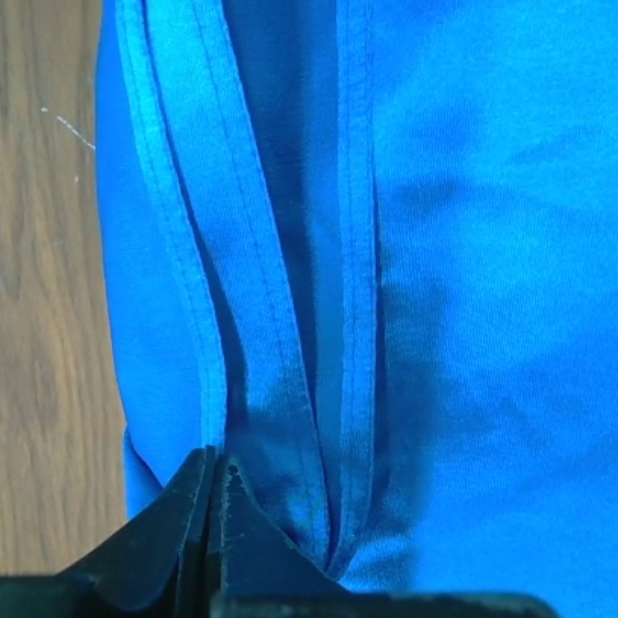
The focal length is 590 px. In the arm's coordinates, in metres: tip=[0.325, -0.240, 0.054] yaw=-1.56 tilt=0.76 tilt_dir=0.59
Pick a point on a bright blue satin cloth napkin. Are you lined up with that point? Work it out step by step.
Bright blue satin cloth napkin: pixel (415, 230)
Where the gripper would land, going straight down: (274, 425)
Gap right in the image ~ 0.039 m
Gap up in the image ~ 0.058 m
Image right, in the arm's axes = (cos(yaw), sin(yaw)) = (cos(-1.56), sin(-1.56)) = (0.011, -1.000)
Image up, in the arm's axes = (-sin(yaw), cos(yaw)) = (1.000, 0.011)
Move = gap right * image right + gap up * image up = 0.039 * (0.011, -1.000) + 0.058 * (1.000, 0.011) = (0.058, -0.038) m
New position = tip + move = (0.325, -0.240) + (0.058, -0.038) = (0.383, -0.278) m
Length of the move = sqrt(0.058**2 + (-0.038)**2) = 0.069 m
Lined up (within 0.02 m)? 0.069 >= 0.02, so no
